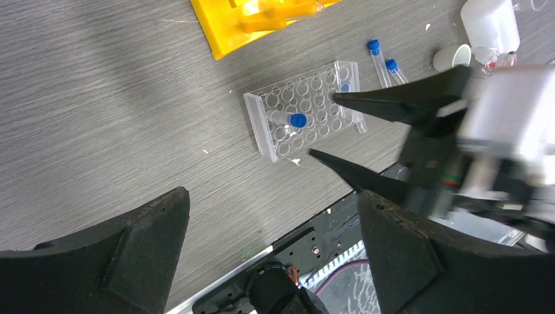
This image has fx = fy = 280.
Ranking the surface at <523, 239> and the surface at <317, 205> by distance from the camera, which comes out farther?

surface at <523, 239>

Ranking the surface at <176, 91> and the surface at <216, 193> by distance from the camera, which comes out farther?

surface at <216, 193>

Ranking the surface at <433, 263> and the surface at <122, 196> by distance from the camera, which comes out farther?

surface at <122, 196>

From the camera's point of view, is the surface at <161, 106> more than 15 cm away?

Yes

